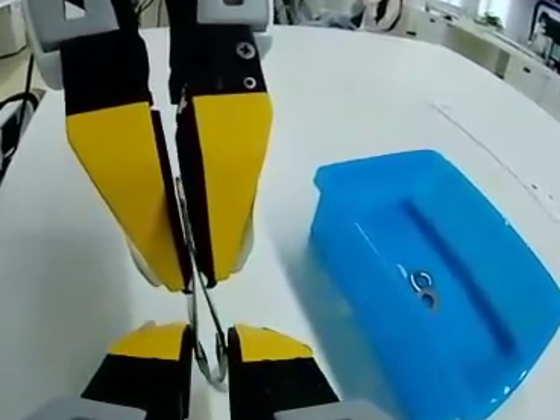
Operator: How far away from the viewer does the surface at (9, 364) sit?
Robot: Approximately 112 millimetres.
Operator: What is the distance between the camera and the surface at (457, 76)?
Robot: Approximately 656 millimetres.
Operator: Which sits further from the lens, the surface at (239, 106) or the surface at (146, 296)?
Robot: The surface at (146, 296).
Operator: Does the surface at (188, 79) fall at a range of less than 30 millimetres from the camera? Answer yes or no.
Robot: No.
